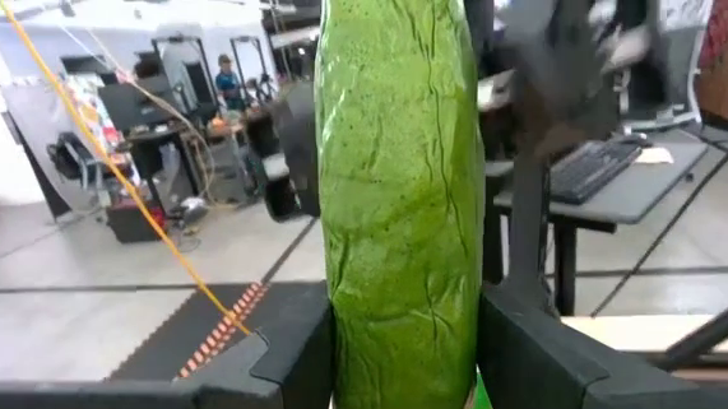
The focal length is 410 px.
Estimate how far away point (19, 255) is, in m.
4.115
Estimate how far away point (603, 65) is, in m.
0.159
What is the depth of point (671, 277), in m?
2.089
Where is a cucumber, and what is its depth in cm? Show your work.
Position in the image: (395, 71)
Opposite edges: (323, 229), (481, 229)
Apparent size = 481 - 323 = 158 px
Real size ≈ 3.3 cm
Depth = focal length · real size / apparent size = 410 · 3.3 / 158 = 8.6 cm
